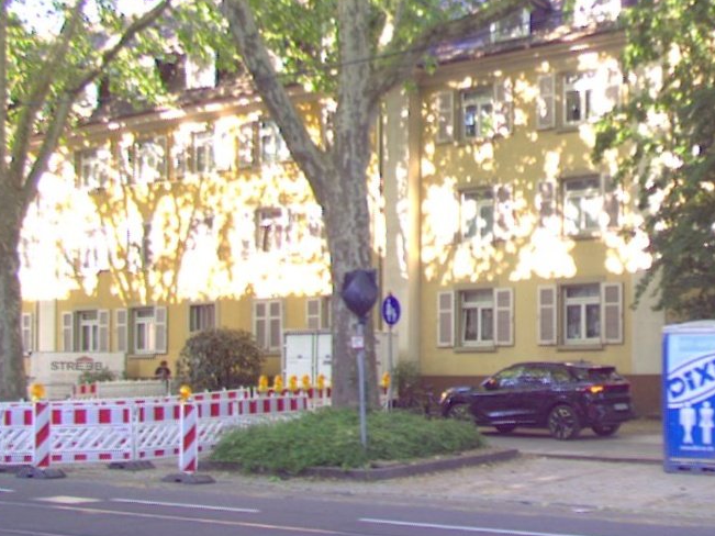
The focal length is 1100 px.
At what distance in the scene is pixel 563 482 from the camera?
50.8 feet

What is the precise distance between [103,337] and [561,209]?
1872cm

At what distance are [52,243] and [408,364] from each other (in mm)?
19089

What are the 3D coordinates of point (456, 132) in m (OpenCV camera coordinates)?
(2.94, -3.82, 32.21)

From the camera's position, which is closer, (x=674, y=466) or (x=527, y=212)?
(x=674, y=466)

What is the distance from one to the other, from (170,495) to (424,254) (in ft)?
61.1

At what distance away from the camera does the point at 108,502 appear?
13.7m

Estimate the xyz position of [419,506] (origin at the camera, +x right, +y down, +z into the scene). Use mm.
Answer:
(749, 2789, 13108)

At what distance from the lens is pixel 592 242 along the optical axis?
95.0 ft

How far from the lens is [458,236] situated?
31.9 m

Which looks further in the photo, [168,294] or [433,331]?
[168,294]

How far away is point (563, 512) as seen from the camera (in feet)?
40.4

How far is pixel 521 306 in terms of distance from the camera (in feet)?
99.2

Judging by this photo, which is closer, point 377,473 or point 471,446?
point 377,473

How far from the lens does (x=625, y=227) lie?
28.4 metres

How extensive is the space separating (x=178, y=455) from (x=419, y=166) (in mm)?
17613

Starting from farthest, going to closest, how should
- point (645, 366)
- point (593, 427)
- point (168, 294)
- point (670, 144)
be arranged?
point (168, 294), point (645, 366), point (670, 144), point (593, 427)

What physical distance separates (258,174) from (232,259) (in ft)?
9.46

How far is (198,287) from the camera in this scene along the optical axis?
125 feet

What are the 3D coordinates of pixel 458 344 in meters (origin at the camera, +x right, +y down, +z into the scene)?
(2.96, 2.15, 31.60)

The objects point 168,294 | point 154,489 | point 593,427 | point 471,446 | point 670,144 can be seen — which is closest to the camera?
point 154,489

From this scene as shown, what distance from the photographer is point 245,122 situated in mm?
37107

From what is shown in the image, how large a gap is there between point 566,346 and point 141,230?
17.3 metres
